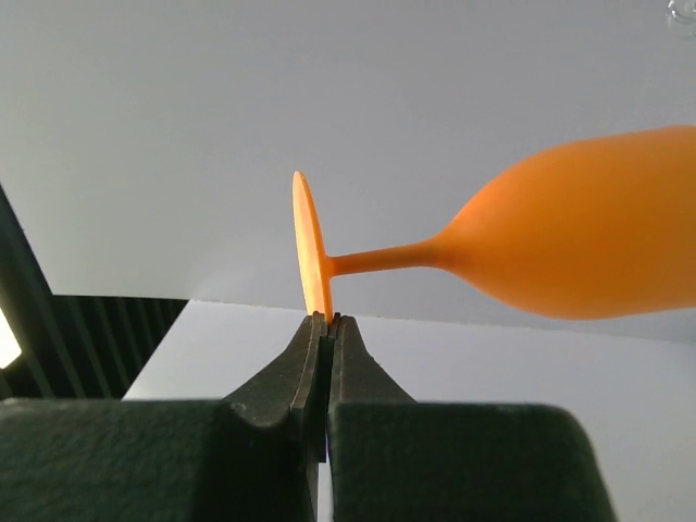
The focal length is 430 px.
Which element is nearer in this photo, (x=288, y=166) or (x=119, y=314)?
(x=288, y=166)

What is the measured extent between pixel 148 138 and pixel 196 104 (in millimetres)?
89

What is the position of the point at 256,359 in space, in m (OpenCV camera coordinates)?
(-0.144, 0.140, 0.641)

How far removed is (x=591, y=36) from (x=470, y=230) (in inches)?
20.60

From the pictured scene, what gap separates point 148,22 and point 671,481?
2.725 ft

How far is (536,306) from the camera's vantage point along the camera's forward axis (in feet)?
0.491

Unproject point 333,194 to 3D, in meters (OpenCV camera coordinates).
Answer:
(-0.026, -0.102, 0.605)

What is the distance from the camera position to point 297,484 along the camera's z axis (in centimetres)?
6.3

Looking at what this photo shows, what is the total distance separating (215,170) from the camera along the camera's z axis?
593mm

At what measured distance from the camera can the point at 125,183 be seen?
61.6cm

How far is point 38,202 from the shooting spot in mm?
649

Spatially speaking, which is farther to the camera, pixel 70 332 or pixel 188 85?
pixel 70 332

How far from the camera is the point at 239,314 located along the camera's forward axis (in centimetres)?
72.4

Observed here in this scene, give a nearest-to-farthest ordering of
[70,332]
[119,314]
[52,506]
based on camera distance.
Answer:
1. [52,506]
2. [70,332]
3. [119,314]

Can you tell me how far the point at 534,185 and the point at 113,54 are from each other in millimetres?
559

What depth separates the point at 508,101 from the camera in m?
0.543

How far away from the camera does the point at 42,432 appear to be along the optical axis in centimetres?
3.2

